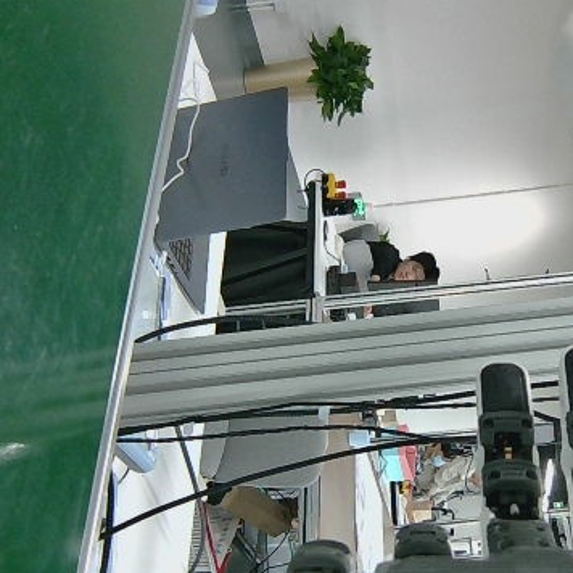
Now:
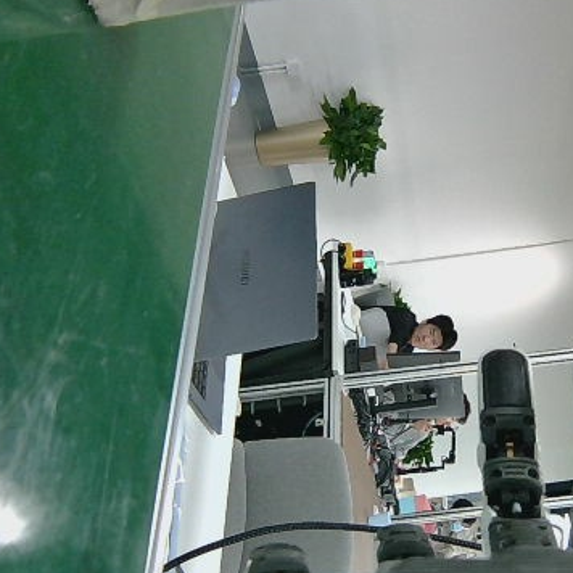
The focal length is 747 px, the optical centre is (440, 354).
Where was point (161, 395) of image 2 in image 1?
[148, 156]
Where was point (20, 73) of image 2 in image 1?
out of view
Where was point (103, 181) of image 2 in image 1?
[110, 0]
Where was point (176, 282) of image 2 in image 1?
[158, 90]
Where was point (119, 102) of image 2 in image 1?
out of view
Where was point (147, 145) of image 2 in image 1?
out of view
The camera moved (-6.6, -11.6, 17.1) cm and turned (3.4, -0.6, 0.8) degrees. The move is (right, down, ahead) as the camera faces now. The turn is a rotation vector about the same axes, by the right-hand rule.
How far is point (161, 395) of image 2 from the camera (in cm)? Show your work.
In image 1: (148, 156)
Lens distortion: small
Corrected for the turn = (148, 156) rotated by (-3.4, 0.6, -0.8) degrees = (158, 207)
Shift in y = 207 - 395 = -188 px
Pixels from centre = 207 - 354 = -147 px
Depth = (focal length * move down - pixels from centre * move ahead) / shift = (747 * (-11.6) - (-147) * 17.1) / (-188) = (-8665.2 - (-2513.7)) / (-188) = -6151.5 / (-188) = 32.7 cm
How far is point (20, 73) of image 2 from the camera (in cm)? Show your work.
In image 1: out of view, so can't triangulate
Estimated depth ~ 23.8 cm
